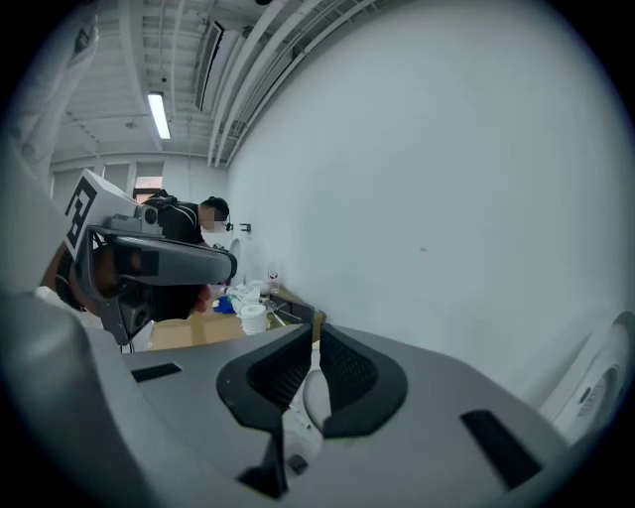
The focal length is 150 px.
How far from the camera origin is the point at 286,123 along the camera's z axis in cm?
96.2

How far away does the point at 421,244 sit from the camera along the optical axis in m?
0.405

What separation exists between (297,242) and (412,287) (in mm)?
669

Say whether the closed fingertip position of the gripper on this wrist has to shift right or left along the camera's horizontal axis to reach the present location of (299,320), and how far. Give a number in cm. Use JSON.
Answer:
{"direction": "left", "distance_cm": 7.8}

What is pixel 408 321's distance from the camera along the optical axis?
0.438m

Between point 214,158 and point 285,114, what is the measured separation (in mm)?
2848

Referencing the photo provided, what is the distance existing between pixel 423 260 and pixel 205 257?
0.508 metres

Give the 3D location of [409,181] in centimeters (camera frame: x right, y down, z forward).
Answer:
(29.6, -23.2, 41.2)

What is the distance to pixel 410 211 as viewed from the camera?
0.422 metres

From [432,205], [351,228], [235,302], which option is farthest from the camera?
[235,302]

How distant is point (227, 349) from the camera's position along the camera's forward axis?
65 mm

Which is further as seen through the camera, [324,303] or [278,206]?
[278,206]

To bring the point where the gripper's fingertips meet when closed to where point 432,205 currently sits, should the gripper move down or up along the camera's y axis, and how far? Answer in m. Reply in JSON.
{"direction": "up", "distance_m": 0.193}

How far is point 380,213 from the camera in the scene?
0.501 metres

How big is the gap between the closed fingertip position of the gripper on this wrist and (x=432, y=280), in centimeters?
44.7

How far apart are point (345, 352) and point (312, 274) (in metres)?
0.752

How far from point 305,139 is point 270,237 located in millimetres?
778

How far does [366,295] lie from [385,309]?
0.300 feet

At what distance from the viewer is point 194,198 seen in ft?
9.367

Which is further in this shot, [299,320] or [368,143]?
[299,320]

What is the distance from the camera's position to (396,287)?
1.546ft

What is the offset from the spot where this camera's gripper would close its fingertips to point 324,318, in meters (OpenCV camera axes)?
(0.047, 0.297, 0.652)

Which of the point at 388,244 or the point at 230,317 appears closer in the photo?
the point at 388,244

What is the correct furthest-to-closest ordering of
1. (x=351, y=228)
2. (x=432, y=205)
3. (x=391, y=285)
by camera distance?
(x=351, y=228), (x=391, y=285), (x=432, y=205)

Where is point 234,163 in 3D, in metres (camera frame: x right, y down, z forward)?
(-1.564, -1.705, 2.384)

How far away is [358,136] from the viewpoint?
1.733 ft

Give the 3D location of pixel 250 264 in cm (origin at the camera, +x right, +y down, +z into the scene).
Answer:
(-80.5, 13.7, 171.8)
